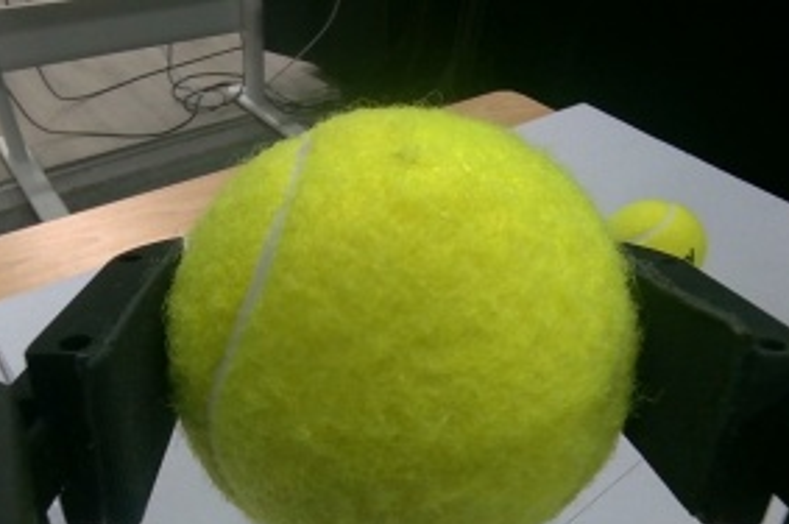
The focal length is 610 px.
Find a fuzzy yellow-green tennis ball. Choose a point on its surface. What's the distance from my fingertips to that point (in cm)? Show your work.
Where the fingertips would meet: at (377, 308), depth ≈ 10.8 cm
Fuzzy yellow-green tennis ball: at (402, 324), depth ≈ 7.7 cm
Ahead = object depth − fingertip depth = 7.7 − 10.8 = -3.1 cm
Right of the fingertips ≈ 0.2 cm
Down from the fingertips ≈ 0.3 cm
Distance = √(ahead² + right² + down²) = √((-3.1)² + 0.2² + 0.3²) = 3.1 cm
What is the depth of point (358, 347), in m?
0.077
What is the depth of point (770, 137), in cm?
103.4
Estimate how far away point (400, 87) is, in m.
1.851
